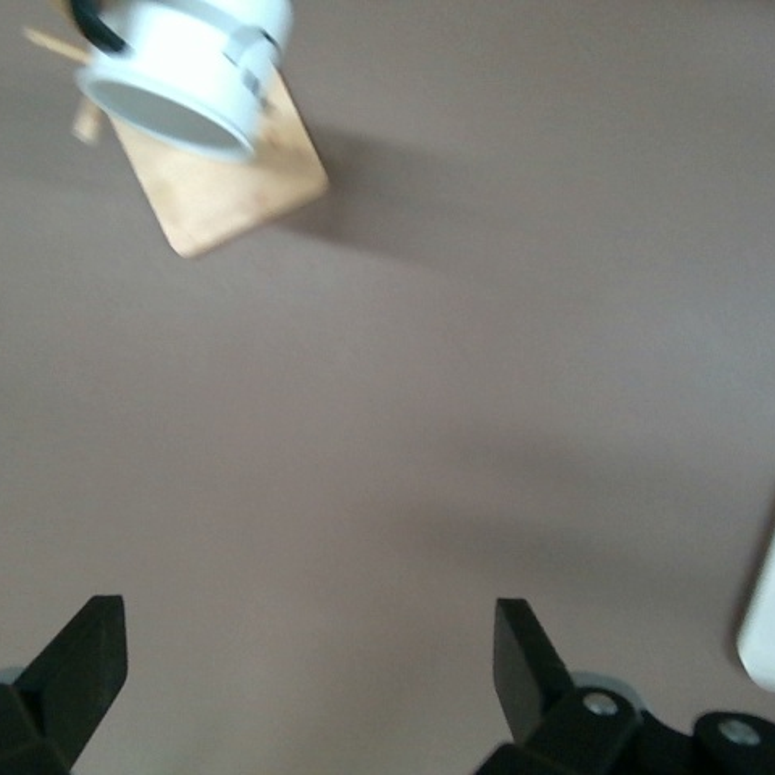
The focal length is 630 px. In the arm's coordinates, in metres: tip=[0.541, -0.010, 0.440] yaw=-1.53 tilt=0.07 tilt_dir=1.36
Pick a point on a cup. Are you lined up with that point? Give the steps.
Cup: at (191, 65)
Where the gripper would land: (369, 425)
Error right in the image ≈ -0.072 m
Error up in the image ≈ 0.214 m
Image right, in the arm's axes = (cos(yaw), sin(yaw)) = (cos(-1.53), sin(-1.53)) = (0.041, -0.999)
Image up, in the arm's axes = (-sin(yaw), cos(yaw)) = (0.999, 0.041)
Move = error right × image right + error up × image up = -0.072 × (0.041, -0.999) + 0.214 × (0.999, 0.041) = (0.211, 0.081) m
Target = tip + move = (0.541, -0.010) + (0.211, 0.081) = (0.752, 0.071) m
Length of the move = √(0.211² + 0.081²) = 0.226 m
Lined up (within 0.02 m)? 0.226 ≥ 0.02, so no
